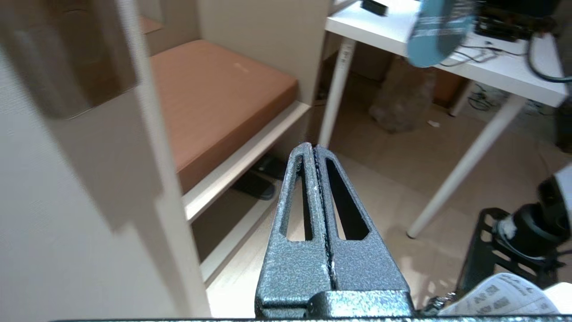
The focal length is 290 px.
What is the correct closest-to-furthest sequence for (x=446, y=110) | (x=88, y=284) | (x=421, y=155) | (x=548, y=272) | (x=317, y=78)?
(x=88, y=284) → (x=548, y=272) → (x=317, y=78) → (x=421, y=155) → (x=446, y=110)

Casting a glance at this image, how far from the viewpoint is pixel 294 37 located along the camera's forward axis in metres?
0.899

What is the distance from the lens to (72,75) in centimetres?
20.4

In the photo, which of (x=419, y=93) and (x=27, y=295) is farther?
(x=419, y=93)

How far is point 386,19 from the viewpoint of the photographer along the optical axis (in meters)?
0.847

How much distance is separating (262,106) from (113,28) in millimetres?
628

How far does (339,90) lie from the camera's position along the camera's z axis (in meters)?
0.969

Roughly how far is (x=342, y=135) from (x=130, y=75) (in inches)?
55.34

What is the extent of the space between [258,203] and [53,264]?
872mm

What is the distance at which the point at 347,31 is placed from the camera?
31.45 inches

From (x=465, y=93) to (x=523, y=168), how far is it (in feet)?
1.798

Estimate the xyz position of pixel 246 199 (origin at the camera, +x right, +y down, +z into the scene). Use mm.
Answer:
(-157, 134, 1140)

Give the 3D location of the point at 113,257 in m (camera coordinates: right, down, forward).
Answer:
(-0.209, 0.112, 0.346)

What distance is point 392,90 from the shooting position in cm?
161.8

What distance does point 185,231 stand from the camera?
471mm

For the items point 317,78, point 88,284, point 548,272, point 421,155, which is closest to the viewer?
point 88,284

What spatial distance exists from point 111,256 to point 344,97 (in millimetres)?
1680

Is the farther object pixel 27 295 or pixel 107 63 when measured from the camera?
pixel 27 295

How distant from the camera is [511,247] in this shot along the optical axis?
54.7 centimetres

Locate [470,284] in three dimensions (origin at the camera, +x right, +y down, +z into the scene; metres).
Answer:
(0.323, 0.210, 0.504)

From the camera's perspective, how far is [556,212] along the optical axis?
478mm

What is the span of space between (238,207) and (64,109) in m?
0.918

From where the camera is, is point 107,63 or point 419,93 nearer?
point 107,63
